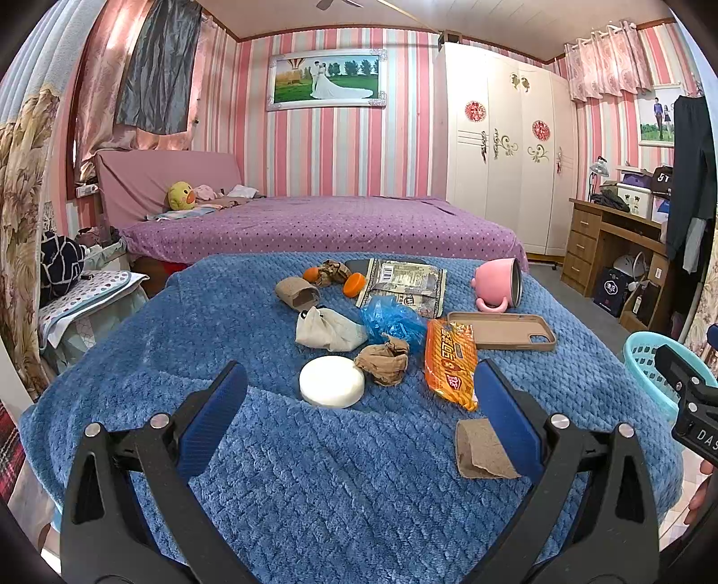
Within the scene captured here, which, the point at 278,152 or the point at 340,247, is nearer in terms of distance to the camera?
the point at 340,247

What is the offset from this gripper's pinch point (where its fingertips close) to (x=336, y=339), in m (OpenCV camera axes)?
(-0.023, 0.021, 0.155)

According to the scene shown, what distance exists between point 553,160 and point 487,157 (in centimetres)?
81.5

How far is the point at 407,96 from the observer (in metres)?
2.495

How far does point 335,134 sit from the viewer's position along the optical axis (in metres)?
2.700

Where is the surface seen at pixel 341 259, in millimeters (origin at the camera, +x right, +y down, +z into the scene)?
(-34, -52, 547)

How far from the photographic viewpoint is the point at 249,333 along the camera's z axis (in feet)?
1.075

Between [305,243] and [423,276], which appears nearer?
[423,276]

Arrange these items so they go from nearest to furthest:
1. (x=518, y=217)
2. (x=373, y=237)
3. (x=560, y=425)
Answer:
(x=560, y=425) → (x=373, y=237) → (x=518, y=217)

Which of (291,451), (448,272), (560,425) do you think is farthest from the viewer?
(448,272)

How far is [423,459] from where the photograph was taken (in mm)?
169

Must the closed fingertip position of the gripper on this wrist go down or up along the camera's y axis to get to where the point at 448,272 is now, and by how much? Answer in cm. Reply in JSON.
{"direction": "up", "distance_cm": 6.0}

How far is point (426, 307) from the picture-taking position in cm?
37.6

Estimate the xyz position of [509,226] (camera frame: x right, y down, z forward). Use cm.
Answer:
(146.6, -58.1, 238.5)

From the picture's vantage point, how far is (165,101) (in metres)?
1.285

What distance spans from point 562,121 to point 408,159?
6.041 feet

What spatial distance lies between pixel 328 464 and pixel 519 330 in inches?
11.58

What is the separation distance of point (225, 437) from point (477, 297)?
40.9cm

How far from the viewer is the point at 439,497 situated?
0.456 ft

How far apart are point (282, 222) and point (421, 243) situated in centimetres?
61.9

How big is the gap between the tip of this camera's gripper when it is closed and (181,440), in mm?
89

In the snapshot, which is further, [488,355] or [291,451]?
[488,355]

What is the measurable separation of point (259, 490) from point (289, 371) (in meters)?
0.135

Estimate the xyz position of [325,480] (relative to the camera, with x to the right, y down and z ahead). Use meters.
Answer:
(-0.022, 0.131, 0.152)

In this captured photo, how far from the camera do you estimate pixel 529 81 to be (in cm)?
181.9

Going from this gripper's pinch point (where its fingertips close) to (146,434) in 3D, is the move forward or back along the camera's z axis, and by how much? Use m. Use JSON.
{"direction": "back", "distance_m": 0.079}

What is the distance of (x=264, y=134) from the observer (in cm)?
269.2
